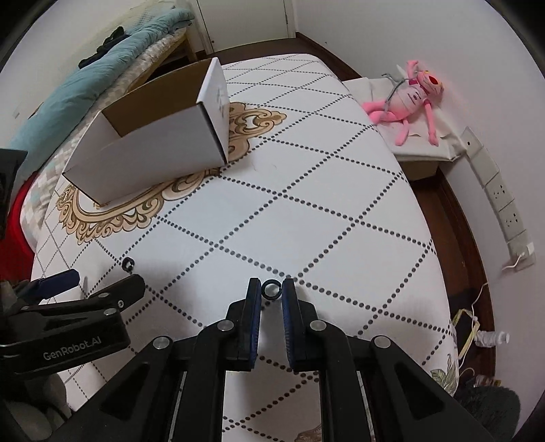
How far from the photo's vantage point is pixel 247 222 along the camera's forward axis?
0.515 ft

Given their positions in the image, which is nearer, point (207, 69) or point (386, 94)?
point (207, 69)

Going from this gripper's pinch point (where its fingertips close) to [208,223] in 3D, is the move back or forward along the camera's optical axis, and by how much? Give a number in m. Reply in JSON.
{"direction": "forward", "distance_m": 0.032}

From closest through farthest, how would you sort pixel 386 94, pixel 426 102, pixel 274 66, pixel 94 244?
pixel 94 244 < pixel 274 66 < pixel 426 102 < pixel 386 94

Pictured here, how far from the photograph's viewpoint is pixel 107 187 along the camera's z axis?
0.564 ft

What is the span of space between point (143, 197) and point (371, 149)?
0.23m

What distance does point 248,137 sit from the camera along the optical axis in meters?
0.20

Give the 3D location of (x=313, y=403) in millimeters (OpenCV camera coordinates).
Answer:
(27, 111, 99)

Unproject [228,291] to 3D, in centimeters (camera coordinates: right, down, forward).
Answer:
(-2.9, 4.1, 13.8)

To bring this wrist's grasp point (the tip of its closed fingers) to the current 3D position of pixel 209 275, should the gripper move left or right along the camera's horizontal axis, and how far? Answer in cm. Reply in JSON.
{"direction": "left", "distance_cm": 4.5}

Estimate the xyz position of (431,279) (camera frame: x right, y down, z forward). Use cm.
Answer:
(11.7, 3.6, 11.8)

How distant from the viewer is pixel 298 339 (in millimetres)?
69

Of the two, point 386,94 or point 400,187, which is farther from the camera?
point 386,94

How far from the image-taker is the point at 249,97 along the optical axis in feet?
0.76

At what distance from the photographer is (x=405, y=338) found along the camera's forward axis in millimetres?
106

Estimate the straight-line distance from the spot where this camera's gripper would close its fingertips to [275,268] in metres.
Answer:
0.02

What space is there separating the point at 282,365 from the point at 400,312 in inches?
3.35

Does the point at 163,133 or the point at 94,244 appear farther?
the point at 94,244

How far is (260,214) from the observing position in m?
0.16

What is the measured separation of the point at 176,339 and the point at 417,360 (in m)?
0.17

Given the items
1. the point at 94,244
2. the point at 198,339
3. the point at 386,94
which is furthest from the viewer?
the point at 386,94

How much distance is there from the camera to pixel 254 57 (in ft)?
4.15

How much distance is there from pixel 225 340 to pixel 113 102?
0.30 metres

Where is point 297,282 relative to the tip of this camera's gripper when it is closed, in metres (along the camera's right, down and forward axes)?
(0.016, -0.003, 0.005)

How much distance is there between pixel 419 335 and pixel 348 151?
6.44 inches

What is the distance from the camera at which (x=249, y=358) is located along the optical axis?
0.199ft

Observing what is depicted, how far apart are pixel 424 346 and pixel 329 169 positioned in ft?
0.52
